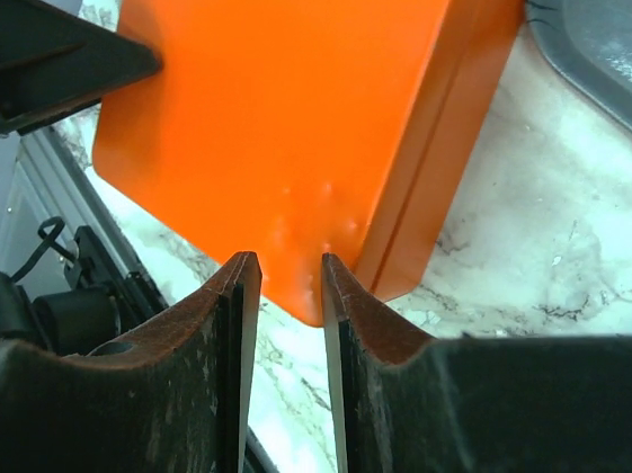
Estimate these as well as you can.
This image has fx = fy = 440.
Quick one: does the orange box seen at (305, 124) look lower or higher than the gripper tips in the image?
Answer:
higher
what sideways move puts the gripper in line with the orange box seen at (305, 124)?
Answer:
0.3 in right
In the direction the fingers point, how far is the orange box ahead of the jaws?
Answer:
approximately 2.1 in
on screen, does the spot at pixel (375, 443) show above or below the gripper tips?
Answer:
below
